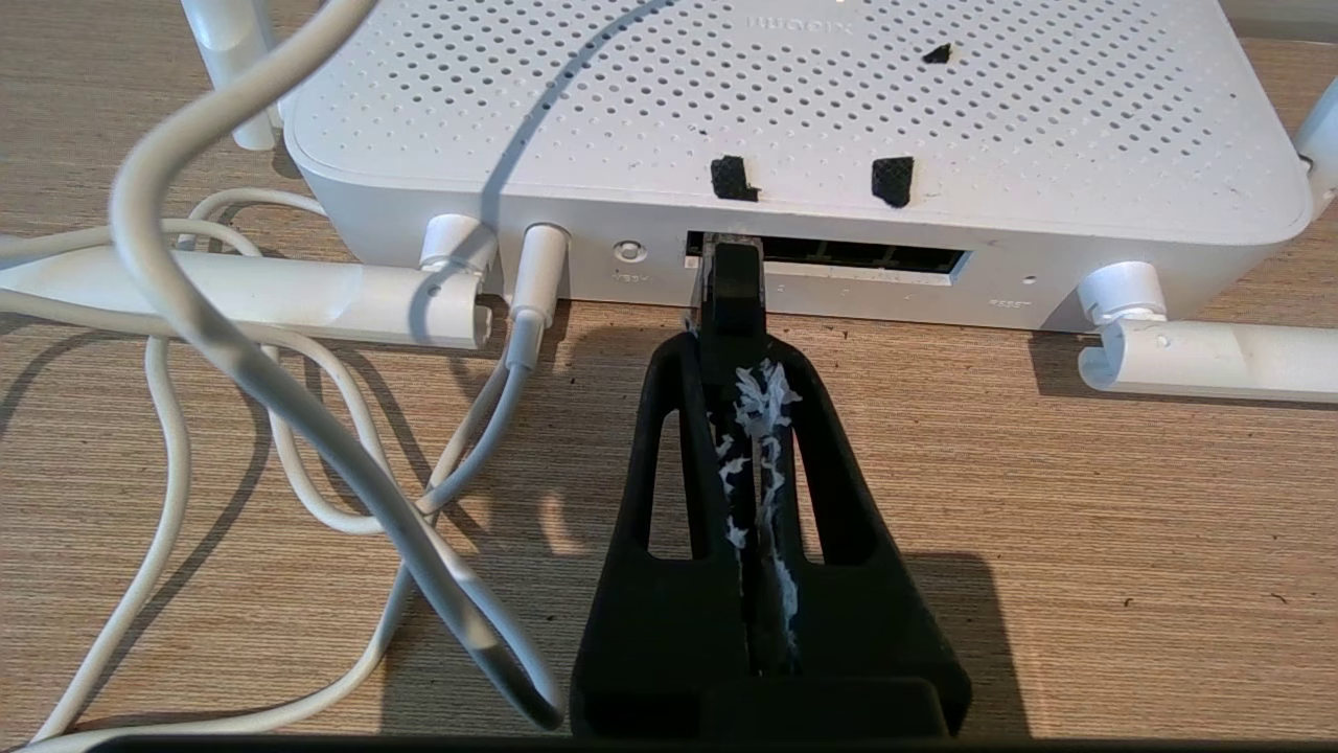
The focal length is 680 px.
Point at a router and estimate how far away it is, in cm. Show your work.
Position in the image: (517, 113)
Endpoints: (298, 165), (1305, 165)
Apparent size = 1305 - 298 = 1007 px
Real size ≈ 19.5 cm
Distance from the camera = focal length · real size / apparent size = 680 · 19.5 / 1007 = 13.2 cm
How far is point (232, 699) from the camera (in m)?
0.115
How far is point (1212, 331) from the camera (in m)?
0.124
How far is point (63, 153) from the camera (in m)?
0.168
